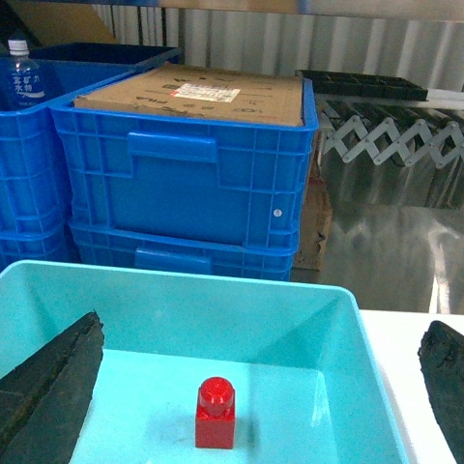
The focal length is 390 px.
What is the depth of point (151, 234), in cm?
51.9
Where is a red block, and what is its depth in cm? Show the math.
Pixel: (215, 415)
Endpoints: (196, 413), (235, 413)
Size in pixels = 235 − 196 = 39 px
True size ≈ 3.0 cm
Depth = focal length × true size ÷ size in pixels = 390 × 3.0 ÷ 39 = 30.0 cm
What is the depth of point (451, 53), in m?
1.68
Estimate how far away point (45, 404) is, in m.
0.07
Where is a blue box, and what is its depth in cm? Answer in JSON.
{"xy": [27, 290], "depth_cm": 36.7}
